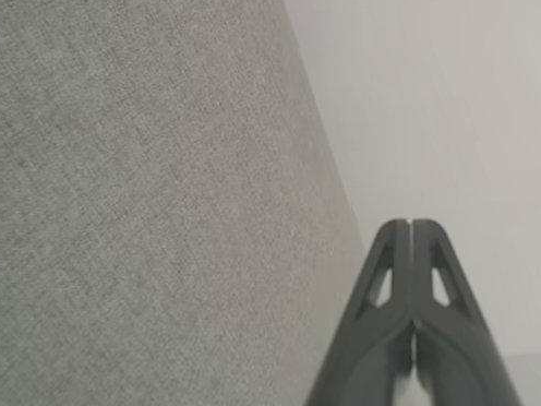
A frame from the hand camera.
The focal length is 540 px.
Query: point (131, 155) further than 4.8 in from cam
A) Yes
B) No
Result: A)
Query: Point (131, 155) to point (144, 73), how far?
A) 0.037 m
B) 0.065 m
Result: A)
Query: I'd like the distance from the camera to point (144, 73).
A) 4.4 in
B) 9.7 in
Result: B)
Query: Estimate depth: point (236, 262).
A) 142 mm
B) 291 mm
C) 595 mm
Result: B)
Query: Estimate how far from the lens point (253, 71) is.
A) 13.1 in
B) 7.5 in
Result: A)
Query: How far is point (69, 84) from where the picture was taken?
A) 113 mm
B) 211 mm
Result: B)
